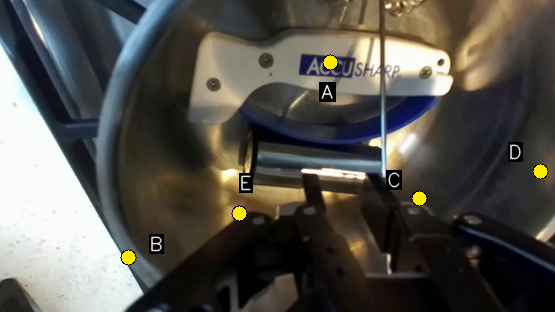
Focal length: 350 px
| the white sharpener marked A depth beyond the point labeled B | 5.7 centimeters |
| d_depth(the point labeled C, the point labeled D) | 5.8 centimeters |
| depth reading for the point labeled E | 19.7 centimeters |
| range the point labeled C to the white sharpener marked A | 9.5 centimeters |
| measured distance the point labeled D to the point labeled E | 14.3 centimeters |
